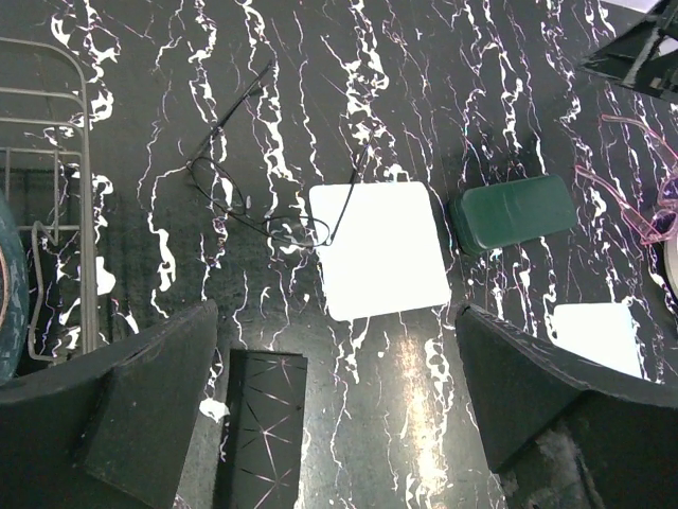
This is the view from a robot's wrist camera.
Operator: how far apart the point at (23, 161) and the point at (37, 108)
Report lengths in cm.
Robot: 4.8
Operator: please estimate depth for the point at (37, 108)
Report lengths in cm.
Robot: 33.6
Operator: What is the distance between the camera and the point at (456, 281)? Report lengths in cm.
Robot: 44.8
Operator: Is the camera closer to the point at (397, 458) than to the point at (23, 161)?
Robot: No.
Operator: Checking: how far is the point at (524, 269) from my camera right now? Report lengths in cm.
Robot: 48.8
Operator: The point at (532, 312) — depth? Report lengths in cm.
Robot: 47.7
